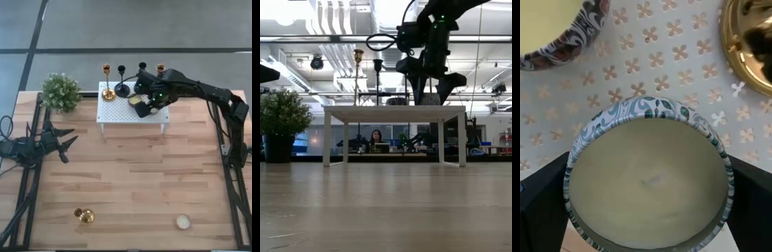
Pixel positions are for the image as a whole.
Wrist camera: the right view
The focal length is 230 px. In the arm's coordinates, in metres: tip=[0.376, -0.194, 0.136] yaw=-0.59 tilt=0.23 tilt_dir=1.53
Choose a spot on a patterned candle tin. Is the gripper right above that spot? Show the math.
Patterned candle tin: pixel (649, 172)
Going straight down, the gripper lands at: (647, 165)
Error right in the picture ≈ 0.002 m
Error up in the picture ≈ 0.005 m, ignoring height (the point only appears below the landing spot because of the viewpoint)
Picture right, in the arm's axes = (cos(yaw), sin(yaw)) = (cos(-0.59), sin(-0.59)) = (0.831, -0.556)
Picture up, in the arm's axes = (-sin(yaw), cos(yaw)) = (0.556, 0.831)
Move = error right · picture right + error up · picture up = 0.002 · (0.831, -0.556) + 0.005 · (0.556, 0.831) = (0.004, 0.003) m
New position = tip + move = (0.376, -0.194) + (0.004, 0.003) = (0.380, -0.191) m
Length of the move = √(0.004² + 0.003²) = 0.005 m
Lined up (within 0.02 m)? 0.005 < 0.02, so yes
